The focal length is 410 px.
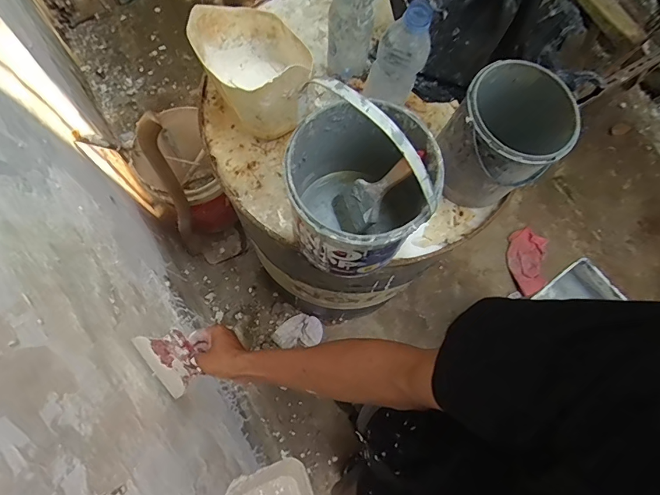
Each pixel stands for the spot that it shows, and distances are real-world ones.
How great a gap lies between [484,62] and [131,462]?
792 mm

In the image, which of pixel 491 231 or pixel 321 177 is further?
pixel 491 231

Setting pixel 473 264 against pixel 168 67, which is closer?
pixel 473 264

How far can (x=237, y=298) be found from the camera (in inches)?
59.90

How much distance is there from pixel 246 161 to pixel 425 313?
107.8cm

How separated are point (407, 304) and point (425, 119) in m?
0.94

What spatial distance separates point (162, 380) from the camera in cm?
69.4

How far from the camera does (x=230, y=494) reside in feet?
1.80

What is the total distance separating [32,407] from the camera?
0.40 metres

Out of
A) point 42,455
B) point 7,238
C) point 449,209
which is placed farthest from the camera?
point 449,209

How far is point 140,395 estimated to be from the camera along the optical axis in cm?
63.9

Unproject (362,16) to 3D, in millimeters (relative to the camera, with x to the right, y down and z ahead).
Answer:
(48, -336, 589)

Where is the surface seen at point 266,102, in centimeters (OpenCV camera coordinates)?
(-8.9, -20.5, 57.3)

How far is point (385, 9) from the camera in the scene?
28.61 inches

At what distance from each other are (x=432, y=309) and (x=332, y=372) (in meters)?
1.15

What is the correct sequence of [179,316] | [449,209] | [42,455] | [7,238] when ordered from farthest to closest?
[179,316] → [449,209] → [7,238] → [42,455]

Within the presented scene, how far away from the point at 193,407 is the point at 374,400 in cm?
51.0

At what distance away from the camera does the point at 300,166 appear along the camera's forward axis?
549mm

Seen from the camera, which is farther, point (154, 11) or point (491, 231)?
point (154, 11)

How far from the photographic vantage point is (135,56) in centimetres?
184.6

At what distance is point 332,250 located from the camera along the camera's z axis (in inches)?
19.87

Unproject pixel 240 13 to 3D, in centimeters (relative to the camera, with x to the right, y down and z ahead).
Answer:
(-14.2, -37.4, 64.7)

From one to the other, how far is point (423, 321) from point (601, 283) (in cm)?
62.7
